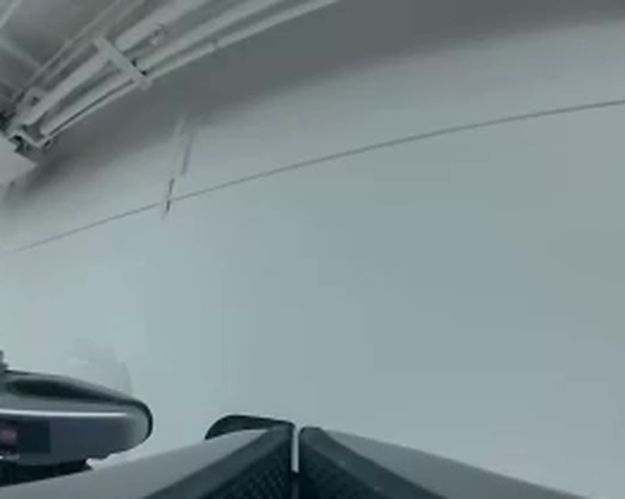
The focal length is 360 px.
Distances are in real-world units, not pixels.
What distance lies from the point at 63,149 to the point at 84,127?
0.913 feet

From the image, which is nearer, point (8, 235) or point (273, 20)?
point (273, 20)

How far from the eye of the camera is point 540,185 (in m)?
1.00

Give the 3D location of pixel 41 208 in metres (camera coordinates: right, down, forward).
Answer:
(-2.025, -0.319, 2.310)

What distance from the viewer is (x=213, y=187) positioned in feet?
5.08

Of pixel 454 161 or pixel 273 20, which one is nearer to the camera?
pixel 454 161

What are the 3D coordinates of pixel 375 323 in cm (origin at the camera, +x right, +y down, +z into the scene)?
(19.3, 22.5, 107.7)

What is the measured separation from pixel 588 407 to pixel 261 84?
177.6 cm

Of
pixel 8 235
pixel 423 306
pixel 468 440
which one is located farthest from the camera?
pixel 8 235

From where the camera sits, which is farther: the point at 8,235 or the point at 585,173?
the point at 8,235

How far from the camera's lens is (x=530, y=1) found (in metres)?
1.20

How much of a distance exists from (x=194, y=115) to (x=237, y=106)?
28.4 centimetres

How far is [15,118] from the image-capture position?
1.87m

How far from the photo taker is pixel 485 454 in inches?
32.90

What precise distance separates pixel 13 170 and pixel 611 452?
11.915ft

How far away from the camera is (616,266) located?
0.84 metres

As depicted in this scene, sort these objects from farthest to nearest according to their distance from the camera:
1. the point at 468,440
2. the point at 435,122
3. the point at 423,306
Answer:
the point at 435,122 > the point at 423,306 > the point at 468,440

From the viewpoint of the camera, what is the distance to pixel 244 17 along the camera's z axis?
1282 millimetres

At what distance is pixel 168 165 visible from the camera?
1.74 meters

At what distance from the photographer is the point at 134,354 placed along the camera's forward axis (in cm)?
144.9

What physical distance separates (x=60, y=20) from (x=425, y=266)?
2426 millimetres

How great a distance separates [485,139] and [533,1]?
2.450 ft

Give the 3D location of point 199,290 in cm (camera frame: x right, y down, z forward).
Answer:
(-45.5, 16.2, 139.9)
